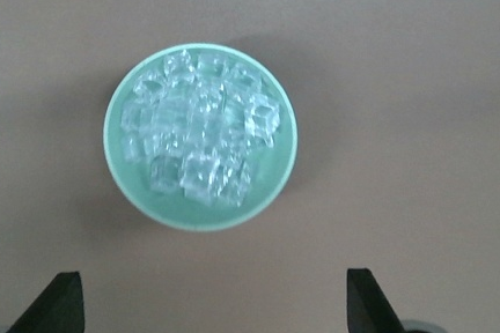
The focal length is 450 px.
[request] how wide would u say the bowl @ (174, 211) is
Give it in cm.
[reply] Roughly 13.4 cm
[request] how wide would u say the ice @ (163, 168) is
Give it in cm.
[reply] Roughly 2.0 cm
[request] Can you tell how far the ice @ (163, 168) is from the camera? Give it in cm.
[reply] Roughly 33.1 cm
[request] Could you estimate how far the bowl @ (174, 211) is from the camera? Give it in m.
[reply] Roughly 0.332 m
